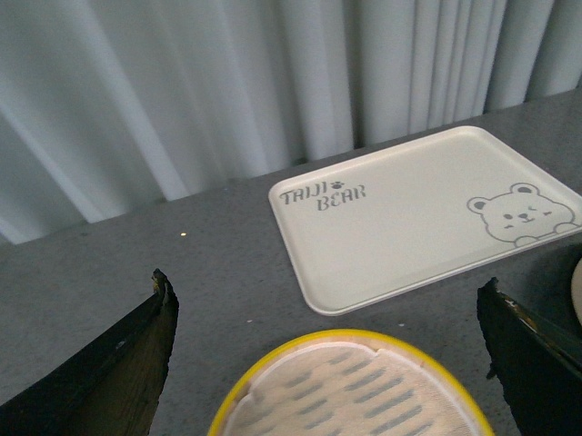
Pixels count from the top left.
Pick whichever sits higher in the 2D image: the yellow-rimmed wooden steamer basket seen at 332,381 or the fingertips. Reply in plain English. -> In the 2D image, the fingertips appear higher than the yellow-rimmed wooden steamer basket seen at 332,381.
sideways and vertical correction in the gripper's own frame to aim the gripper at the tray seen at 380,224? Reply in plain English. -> Aligning the claw with the tray seen at 380,224 in gripper coordinates takes 0.119 m to the right and 0.189 m down.
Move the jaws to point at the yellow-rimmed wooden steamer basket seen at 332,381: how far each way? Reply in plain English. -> 0.030 m to the right and 0.221 m down in the gripper frame.
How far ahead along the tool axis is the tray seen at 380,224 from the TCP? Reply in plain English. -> Around 0.366 m forward.
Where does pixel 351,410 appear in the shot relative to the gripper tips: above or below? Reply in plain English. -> Pixel 351,410 appears below the gripper tips in the shot.
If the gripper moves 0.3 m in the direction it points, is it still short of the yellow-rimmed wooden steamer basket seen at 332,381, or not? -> No.
